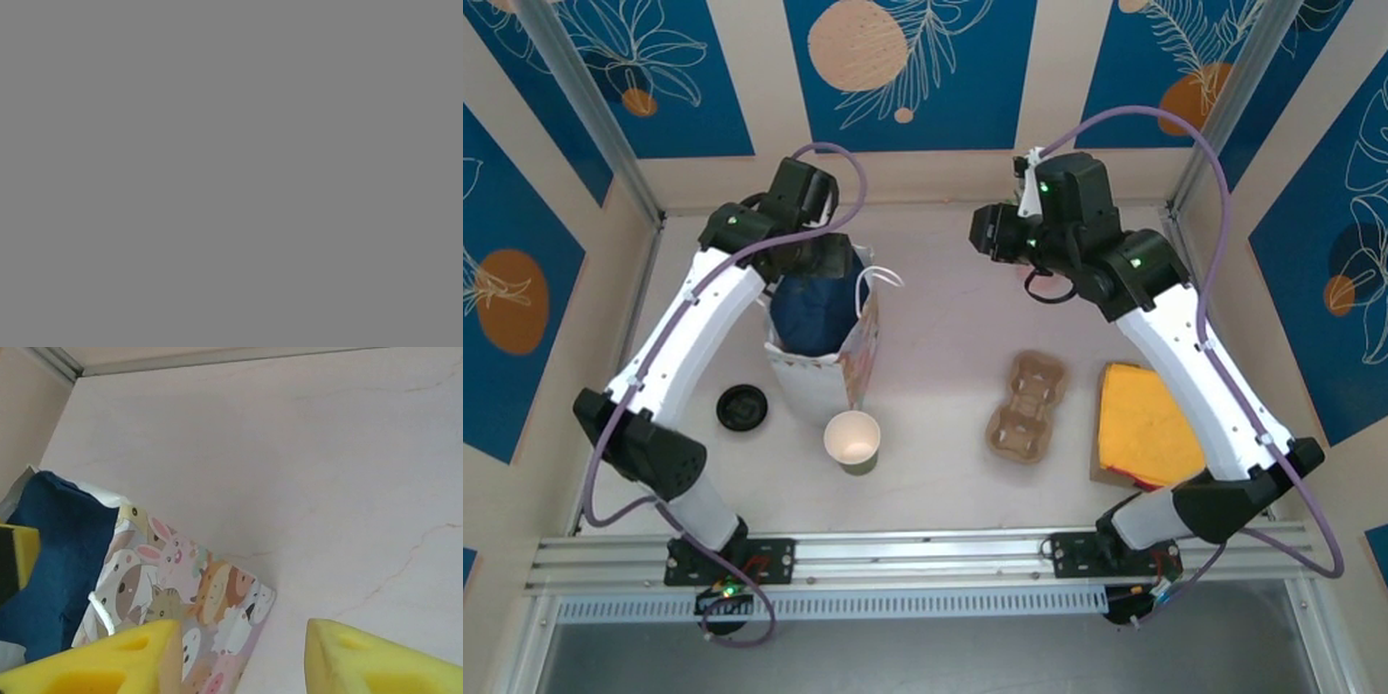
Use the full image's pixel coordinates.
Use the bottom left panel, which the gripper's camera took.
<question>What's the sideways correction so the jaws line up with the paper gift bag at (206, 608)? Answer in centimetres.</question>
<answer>2.9 cm to the left.</answer>
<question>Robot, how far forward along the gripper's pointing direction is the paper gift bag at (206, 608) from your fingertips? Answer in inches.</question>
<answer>8.7 in.</answer>
